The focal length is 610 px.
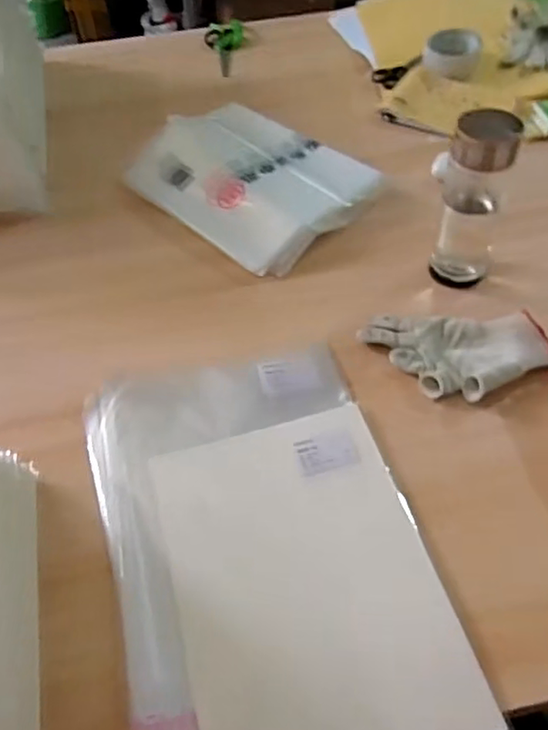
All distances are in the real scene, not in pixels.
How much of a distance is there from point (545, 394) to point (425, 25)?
0.790 meters

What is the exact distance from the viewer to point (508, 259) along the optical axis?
0.721 m

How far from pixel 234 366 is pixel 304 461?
0.444 feet

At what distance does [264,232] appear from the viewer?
75.5cm

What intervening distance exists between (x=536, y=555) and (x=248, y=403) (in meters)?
0.291

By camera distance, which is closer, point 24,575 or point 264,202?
point 24,575

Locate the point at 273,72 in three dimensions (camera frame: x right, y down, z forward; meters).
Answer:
(-0.001, -0.495, 1.037)

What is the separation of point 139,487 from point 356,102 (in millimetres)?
699

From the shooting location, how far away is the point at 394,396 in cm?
61.6

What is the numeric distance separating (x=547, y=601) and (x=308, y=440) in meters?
0.237

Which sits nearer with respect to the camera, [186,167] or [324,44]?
[186,167]

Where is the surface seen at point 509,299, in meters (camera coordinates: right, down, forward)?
(0.268, -0.074, 0.701)

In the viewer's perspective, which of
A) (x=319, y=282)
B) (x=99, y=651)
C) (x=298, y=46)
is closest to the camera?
(x=99, y=651)

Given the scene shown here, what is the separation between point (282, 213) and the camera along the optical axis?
0.763 meters

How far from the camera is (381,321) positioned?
0.665m

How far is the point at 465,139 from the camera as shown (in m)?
0.590

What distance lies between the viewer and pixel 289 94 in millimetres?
984

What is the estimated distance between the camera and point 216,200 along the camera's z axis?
80.1 centimetres

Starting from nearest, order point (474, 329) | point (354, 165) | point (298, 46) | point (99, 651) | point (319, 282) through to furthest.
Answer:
point (99, 651) → point (474, 329) → point (319, 282) → point (354, 165) → point (298, 46)

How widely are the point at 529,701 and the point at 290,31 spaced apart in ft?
3.692

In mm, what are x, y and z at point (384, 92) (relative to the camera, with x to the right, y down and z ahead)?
(172, -426, 958)

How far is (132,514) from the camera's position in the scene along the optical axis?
545mm
